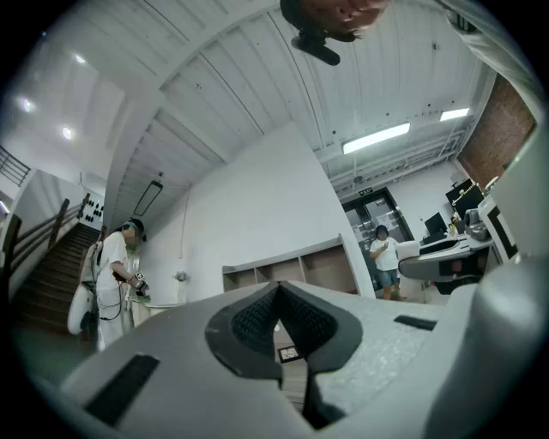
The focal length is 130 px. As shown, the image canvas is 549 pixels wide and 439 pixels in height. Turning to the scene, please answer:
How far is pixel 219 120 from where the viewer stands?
1.30 metres

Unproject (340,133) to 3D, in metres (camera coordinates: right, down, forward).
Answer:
(1.037, -1.363, 1.730)

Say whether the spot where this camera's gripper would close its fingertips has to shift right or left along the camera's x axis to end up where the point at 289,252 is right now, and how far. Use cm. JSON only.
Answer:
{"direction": "right", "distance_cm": 8.9}

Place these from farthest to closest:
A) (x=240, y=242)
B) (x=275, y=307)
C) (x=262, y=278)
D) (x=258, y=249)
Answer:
1. (x=240, y=242)
2. (x=258, y=249)
3. (x=262, y=278)
4. (x=275, y=307)

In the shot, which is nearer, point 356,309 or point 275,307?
point 356,309

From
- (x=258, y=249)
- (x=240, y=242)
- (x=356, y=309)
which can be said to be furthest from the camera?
(x=240, y=242)

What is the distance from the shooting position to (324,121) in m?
1.54

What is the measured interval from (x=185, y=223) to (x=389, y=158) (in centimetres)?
406.2

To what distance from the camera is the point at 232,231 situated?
1.21 metres

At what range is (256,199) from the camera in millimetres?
1210

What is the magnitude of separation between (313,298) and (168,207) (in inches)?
130.03

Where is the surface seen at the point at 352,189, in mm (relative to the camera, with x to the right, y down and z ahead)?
(1923, -721, 2890)

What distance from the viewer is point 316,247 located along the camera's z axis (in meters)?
0.79

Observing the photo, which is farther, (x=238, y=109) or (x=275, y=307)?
(x=238, y=109)

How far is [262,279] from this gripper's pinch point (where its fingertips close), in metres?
0.81

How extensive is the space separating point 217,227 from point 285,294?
139.2 cm

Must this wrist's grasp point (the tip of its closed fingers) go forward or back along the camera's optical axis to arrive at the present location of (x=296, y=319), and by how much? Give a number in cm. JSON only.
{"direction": "back", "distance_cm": 2.9}

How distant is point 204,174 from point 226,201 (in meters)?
1.01

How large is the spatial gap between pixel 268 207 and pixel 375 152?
2618 mm

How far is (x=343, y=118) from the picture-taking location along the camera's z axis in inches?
59.39

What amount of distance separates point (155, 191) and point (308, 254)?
88.67 inches

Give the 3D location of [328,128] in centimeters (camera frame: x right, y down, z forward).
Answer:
(79.5, -136.0, 164.3)

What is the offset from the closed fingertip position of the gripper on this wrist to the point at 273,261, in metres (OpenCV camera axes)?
(-0.022, 0.222, 0.675)

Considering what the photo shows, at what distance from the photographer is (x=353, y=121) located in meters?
1.55

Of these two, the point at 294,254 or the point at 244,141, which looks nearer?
the point at 294,254

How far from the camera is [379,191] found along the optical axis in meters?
3.05

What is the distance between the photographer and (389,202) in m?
2.86
